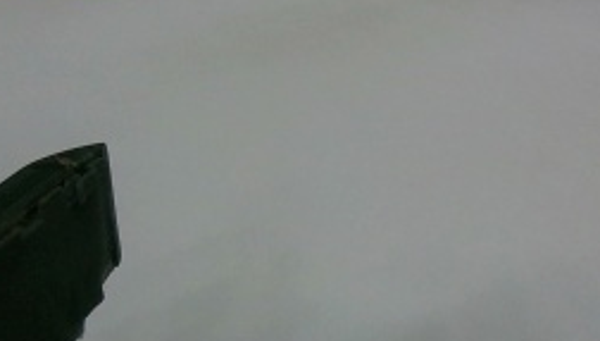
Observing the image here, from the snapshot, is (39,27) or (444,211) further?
(39,27)

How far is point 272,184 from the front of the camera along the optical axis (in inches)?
8.75

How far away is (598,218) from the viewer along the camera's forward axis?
0.211 metres

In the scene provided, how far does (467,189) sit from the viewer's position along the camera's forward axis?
22.1 cm

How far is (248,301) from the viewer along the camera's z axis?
18.1 cm

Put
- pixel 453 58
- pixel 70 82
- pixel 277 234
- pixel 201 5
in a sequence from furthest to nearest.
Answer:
pixel 201 5 → pixel 453 58 → pixel 70 82 → pixel 277 234

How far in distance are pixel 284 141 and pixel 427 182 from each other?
68 millimetres

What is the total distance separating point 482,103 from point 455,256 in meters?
0.106

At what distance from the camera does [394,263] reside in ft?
0.635

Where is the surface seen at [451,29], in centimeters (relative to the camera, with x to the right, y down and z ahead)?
(9.8, -9.1, 32.6)

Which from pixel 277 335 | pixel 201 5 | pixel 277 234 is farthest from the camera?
pixel 201 5

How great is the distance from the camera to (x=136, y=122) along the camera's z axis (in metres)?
0.251

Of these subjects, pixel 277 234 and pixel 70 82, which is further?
pixel 70 82

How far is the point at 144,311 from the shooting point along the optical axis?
0.178 metres

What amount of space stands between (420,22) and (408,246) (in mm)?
188

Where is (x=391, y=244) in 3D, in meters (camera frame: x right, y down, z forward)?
(0.036, 0.028, 0.200)

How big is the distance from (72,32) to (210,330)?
0.224m

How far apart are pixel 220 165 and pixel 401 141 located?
8.5 cm

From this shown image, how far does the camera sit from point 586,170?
23.2 cm

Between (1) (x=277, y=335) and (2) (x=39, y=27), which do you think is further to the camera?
(2) (x=39, y=27)

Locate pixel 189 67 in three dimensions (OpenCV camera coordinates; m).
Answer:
(-0.061, -0.057, 0.287)

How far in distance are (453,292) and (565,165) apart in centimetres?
9.5

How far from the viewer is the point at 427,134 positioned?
0.817ft
